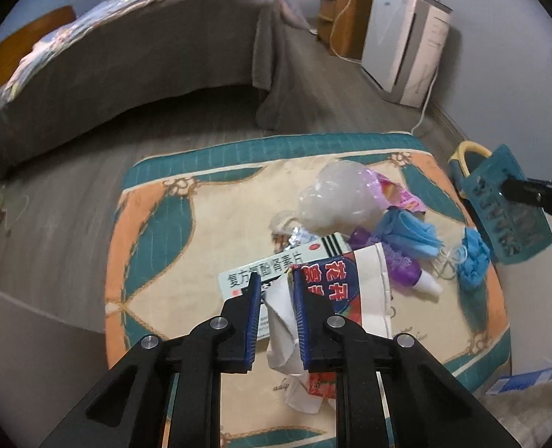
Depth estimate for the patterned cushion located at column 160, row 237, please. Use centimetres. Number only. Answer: 24.6
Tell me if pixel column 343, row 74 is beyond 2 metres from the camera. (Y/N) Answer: N
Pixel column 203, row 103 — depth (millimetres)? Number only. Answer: 808
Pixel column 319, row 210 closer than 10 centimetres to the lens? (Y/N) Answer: N
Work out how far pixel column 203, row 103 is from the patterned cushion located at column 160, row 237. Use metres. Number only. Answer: 0.774
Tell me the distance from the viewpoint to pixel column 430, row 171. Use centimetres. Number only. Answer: 30.8
